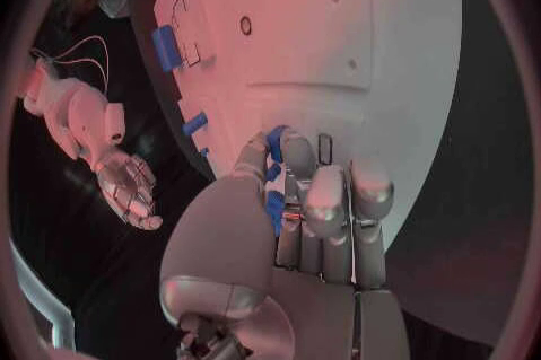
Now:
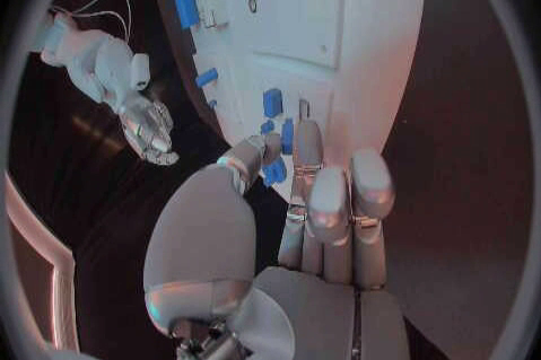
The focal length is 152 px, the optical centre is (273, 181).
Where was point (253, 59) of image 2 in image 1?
[250, 93]
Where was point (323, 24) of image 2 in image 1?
[349, 32]
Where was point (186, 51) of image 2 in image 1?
[171, 98]
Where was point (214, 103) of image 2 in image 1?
[205, 151]
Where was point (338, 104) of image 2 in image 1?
[369, 134]
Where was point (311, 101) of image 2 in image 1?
[334, 134]
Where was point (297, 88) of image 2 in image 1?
[314, 121]
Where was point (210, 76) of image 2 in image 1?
[199, 121]
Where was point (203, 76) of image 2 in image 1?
[191, 122]
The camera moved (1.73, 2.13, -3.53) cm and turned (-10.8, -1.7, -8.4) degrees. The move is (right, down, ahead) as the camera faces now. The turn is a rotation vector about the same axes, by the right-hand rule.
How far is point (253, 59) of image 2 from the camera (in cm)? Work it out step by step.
Match in image 1: (250, 93)
Lens distortion: too large to triangulate
Depth ≈ 16.0 cm
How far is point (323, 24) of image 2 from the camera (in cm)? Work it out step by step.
Match in image 1: (349, 32)
Lens distortion: too large to triangulate
Depth ≈ 8.3 cm
